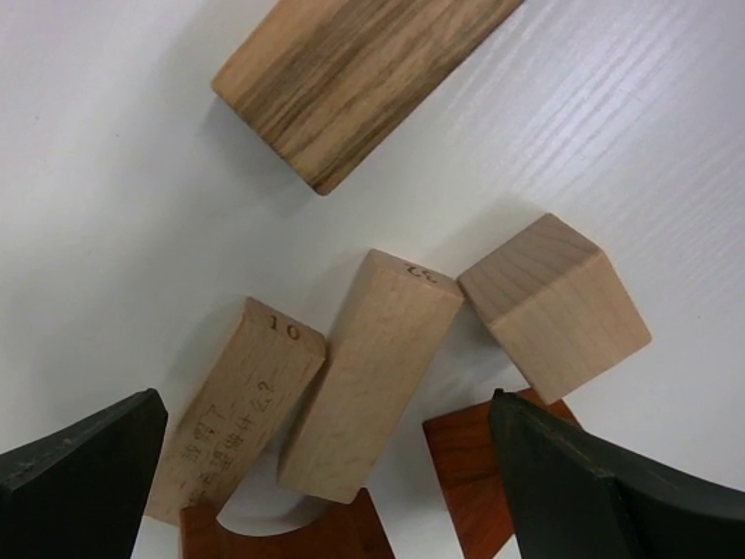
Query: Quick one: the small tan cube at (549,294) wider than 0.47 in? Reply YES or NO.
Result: YES.
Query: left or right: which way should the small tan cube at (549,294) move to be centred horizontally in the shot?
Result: left
